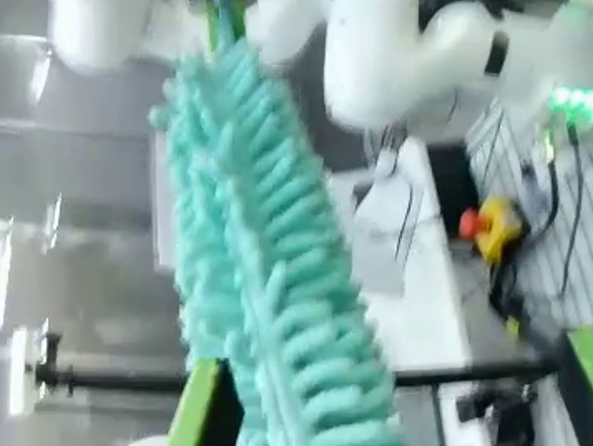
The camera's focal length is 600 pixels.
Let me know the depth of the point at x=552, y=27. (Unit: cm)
Roughly 73 cm

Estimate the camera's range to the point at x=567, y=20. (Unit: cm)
Roughly 79 cm

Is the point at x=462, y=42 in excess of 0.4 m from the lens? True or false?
True

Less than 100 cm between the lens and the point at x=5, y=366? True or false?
False

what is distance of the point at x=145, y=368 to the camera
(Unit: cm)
Roughly 256 cm

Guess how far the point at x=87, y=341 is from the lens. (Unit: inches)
Roughly 100 in

